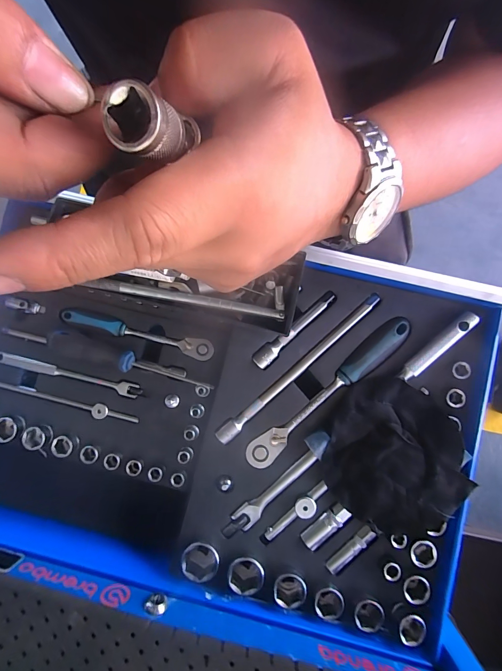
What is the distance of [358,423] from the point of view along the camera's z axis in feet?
1.154

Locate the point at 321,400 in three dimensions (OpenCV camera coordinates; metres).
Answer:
(0.083, 0.075, 0.369)

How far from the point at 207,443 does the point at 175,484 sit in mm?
55

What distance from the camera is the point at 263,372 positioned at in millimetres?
374

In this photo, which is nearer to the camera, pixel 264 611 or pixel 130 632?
pixel 130 632

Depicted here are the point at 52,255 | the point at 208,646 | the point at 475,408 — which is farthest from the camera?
the point at 475,408

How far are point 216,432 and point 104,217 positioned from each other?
12.61 inches

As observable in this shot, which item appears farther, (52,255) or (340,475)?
(340,475)

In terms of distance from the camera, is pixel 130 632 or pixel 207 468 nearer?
pixel 130 632

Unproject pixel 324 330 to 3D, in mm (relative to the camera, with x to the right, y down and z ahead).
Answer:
(88, -6, 374)

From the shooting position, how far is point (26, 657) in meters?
0.298

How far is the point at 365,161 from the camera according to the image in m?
0.151

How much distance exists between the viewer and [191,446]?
375 mm

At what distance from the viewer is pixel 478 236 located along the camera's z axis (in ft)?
3.995

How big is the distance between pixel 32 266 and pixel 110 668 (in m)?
0.372

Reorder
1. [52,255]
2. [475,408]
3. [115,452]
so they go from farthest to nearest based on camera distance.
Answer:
[115,452] → [475,408] → [52,255]

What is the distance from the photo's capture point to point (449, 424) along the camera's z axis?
0.344 m

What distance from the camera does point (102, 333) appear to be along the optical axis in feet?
1.274

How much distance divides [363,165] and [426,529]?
1.208ft

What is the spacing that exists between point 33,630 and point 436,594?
0.388 m

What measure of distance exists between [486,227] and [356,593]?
1.404m

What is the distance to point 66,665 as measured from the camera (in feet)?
0.962

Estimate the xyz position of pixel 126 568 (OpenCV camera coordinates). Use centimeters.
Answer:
(-15.5, 29.0, 41.5)
